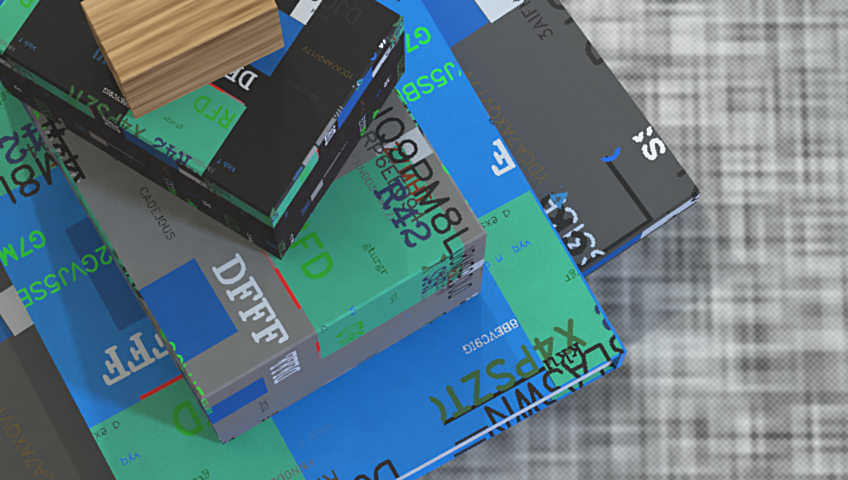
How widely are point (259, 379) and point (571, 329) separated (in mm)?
115

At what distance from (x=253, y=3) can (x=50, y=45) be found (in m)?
0.065

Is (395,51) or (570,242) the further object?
(570,242)

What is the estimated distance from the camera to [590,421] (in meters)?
0.799

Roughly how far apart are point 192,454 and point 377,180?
0.118 metres

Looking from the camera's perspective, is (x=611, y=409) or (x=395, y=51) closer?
(x=395, y=51)

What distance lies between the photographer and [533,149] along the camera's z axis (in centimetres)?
80.6

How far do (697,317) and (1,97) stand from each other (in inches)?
9.26

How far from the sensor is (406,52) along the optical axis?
0.787 m

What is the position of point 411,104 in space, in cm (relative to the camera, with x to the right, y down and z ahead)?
(-0.4, -4.3, 78.3)

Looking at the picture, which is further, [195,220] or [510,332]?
[510,332]

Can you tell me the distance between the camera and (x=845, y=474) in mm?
795

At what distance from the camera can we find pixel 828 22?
831 mm

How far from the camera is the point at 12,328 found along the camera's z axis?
0.792m

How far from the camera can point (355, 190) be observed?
695 millimetres

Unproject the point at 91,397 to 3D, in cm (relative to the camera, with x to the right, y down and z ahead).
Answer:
(-10.2, 4.8, 76.1)

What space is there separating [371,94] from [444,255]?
51 millimetres

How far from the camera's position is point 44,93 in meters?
0.669

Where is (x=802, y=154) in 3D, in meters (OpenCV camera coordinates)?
(0.126, -0.028, 0.820)

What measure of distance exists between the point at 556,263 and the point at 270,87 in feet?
0.502

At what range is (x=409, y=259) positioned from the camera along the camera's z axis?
2.265ft
